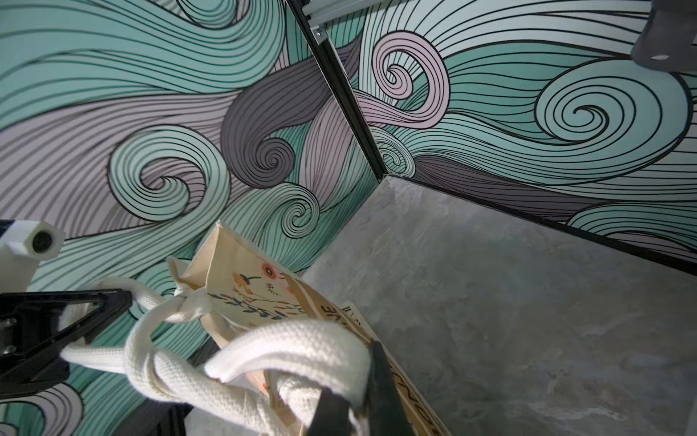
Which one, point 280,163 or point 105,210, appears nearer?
point 105,210

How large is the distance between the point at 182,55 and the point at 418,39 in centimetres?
37.5

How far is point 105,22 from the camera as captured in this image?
13.00 inches

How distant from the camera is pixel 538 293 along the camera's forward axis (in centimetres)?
37.7

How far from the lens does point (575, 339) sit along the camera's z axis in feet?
1.075

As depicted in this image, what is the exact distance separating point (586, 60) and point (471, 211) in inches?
11.29

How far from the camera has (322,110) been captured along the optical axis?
0.575 metres

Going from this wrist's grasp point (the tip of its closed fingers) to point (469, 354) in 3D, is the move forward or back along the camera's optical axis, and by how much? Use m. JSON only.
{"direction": "forward", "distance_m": 0.275}

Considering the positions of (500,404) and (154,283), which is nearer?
(500,404)

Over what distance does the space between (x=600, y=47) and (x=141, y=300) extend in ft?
1.725

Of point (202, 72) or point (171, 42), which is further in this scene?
point (202, 72)

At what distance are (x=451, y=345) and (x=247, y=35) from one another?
23.74 inches

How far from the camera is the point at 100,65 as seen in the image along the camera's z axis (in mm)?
338

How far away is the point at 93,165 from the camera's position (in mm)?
363

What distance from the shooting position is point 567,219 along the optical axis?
1.390 ft

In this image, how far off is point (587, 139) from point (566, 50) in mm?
117

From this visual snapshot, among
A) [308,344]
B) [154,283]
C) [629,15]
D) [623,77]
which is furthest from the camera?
[154,283]

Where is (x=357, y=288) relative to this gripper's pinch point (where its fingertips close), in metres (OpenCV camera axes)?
(0.000, 0.097, 0.429)

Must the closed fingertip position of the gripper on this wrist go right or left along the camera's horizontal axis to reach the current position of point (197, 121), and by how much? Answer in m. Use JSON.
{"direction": "left", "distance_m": 0.281}

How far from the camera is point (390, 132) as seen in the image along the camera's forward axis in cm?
59.6

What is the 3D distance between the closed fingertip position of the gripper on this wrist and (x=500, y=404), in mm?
348

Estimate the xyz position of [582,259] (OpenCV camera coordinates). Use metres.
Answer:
(0.347, 0.066, 0.377)

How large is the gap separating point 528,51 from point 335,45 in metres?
0.356

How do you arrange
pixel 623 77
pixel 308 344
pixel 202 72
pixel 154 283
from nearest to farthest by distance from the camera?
1. pixel 308 344
2. pixel 623 77
3. pixel 202 72
4. pixel 154 283

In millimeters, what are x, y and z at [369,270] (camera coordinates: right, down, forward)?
(26, 114, 536)

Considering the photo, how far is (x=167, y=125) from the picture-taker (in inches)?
15.89

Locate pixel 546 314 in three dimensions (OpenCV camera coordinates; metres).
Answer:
(0.275, 0.136, 0.358)
